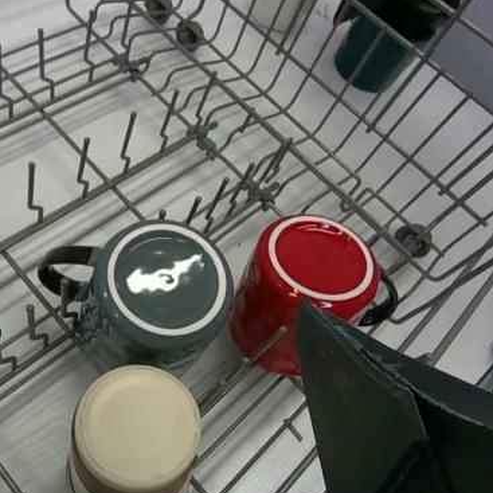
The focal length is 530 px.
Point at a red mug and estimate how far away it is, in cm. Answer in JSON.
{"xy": [312, 259], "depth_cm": 34.2}
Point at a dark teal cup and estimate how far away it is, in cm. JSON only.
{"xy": [400, 12], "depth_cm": 56.1}
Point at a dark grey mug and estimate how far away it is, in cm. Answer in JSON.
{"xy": [156, 300], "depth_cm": 29.7}
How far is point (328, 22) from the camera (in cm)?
69.1
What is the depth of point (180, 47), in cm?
54.2
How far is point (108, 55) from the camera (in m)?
0.555
